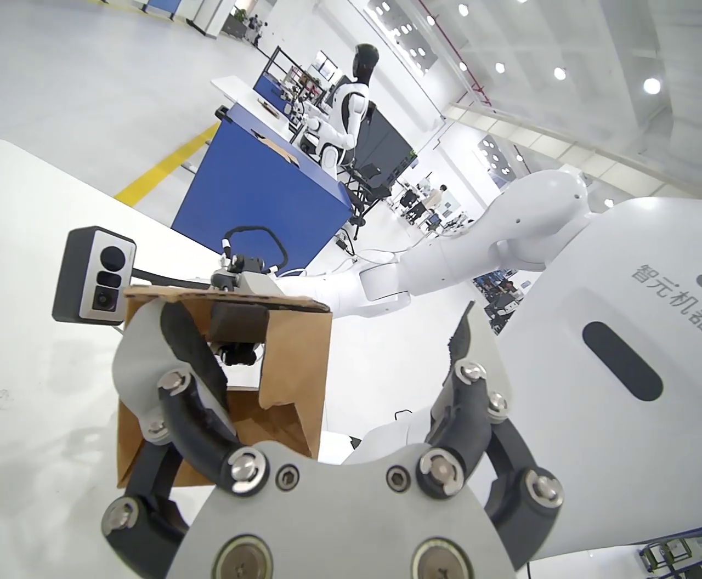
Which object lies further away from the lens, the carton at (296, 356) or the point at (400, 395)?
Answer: point at (400, 395)
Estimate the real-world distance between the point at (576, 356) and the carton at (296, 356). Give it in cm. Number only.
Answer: 24.6
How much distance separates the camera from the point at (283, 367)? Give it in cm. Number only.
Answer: 11.4
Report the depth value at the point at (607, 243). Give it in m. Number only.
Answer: 0.215
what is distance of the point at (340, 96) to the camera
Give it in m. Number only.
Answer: 2.038
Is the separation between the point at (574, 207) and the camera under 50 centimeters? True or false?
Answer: true
